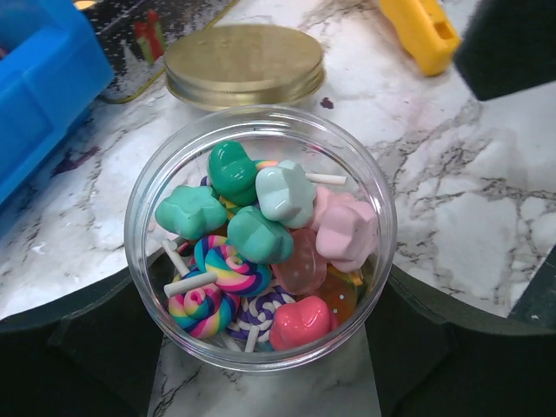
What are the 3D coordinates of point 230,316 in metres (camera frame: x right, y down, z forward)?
(-0.015, 0.032, 0.105)

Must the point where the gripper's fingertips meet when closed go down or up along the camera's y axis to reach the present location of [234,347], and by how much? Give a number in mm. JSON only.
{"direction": "down", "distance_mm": 24}

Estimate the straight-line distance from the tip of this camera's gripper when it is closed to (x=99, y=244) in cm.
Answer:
8.0

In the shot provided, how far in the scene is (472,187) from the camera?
179 mm

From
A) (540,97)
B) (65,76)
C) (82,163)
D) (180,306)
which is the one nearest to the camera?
(180,306)

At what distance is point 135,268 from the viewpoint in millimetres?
105

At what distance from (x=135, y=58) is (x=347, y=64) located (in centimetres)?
13.1

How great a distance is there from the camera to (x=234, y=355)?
0.099 m

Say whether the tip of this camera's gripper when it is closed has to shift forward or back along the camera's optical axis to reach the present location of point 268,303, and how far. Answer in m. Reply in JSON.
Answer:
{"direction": "back", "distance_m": 0.040}

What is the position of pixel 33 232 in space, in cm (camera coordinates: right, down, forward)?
(-12.0, 0.9, 16.3)

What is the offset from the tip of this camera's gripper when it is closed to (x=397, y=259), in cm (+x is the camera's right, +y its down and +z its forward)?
(6.2, 0.3, 1.1)

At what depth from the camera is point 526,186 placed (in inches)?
7.09

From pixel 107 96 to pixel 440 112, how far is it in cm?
19.8

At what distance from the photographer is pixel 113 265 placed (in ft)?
0.511

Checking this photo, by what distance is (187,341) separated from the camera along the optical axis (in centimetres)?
9.9

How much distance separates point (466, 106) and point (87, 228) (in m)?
0.224

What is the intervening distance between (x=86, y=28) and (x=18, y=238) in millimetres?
104

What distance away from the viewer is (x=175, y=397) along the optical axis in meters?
0.085

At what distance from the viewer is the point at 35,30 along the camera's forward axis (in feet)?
0.512

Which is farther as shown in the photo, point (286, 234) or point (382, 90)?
point (382, 90)

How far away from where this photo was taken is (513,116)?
0.203m

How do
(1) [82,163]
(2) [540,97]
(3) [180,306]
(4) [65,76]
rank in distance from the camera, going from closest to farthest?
(3) [180,306] < (4) [65,76] < (1) [82,163] < (2) [540,97]

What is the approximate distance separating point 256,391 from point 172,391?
0.059m

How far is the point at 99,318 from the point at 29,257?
112 millimetres

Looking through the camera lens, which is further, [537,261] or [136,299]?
[537,261]

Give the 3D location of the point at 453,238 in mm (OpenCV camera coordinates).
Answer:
(84, 12, 165)
